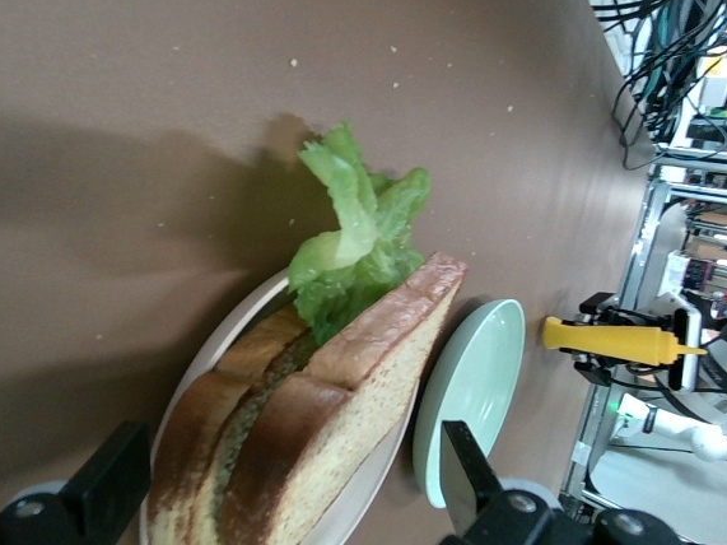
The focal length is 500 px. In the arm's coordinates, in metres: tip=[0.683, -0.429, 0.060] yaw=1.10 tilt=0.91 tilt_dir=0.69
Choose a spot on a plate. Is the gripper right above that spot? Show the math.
Plate: pixel (206, 360)
Where the gripper would land: (260, 408)
Gap right in the picture: about -0.003 m
Gap up in the picture: about 0.011 m
Picture right, in the arm's axes = (cos(yaw), sin(yaw)) = (cos(1.10), sin(1.10)) = (0.454, 0.891)
Picture up, in the arm's axes = (-sin(yaw), cos(yaw)) = (-0.891, 0.454)
Move = gap right * picture right + gap up * picture up = -0.003 * (0.454, 0.891) + 0.011 * (-0.891, 0.454) = (-0.011, 0.002) m
New position = tip + move = (0.683, -0.429) + (-0.011, 0.002) = (0.672, -0.427) m
Distance to move = sqrt((-0.011)^2 + 0.002^2) = 0.011 m
Lined up (within 0.02 m)? 0.011 < 0.02, so yes
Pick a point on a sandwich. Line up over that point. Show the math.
Sandwich: pixel (336, 431)
Where the gripper would land: (260, 408)
Gap right in the picture: about 0.012 m
Gap up in the picture: about -0.004 m
Picture right, in the arm's axes = (cos(yaw), sin(yaw)) = (cos(1.10), sin(1.10)) = (0.454, 0.891)
Picture up, in the arm's axes = (-sin(yaw), cos(yaw)) = (-0.891, 0.454)
Move = gap right * picture right + gap up * picture up = 0.012 * (0.454, 0.891) + (-0.004) * (-0.891, 0.454) = (0.009, 0.009) m
New position = tip + move = (0.683, -0.429) + (0.009, 0.009) = (0.692, -0.420) m
Distance to move = sqrt(0.009^2 + 0.009^2) = 0.013 m
Already lined up (within 0.02 m)? 0.013 < 0.02, so yes
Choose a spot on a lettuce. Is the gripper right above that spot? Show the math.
Lettuce: pixel (355, 233)
Where the gripper would land: (260, 408)
Gap right in the picture: about 0.066 m
Gap up in the picture: about 0.044 m
Picture right, in the arm's axes = (cos(yaw), sin(yaw)) = (cos(1.10), sin(1.10)) = (0.454, 0.891)
Picture up, in the arm's axes = (-sin(yaw), cos(yaw)) = (-0.891, 0.454)
Move = gap right * picture right + gap up * picture up = 0.066 * (0.454, 0.891) + 0.044 * (-0.891, 0.454) = (-0.009, 0.079) m
New position = tip + move = (0.683, -0.429) + (-0.009, 0.079) = (0.674, -0.350) m
Distance to move = sqrt((-0.009)^2 + 0.079^2) = 0.080 m
Lined up (within 0.02 m)? 0.080 >= 0.02, so no
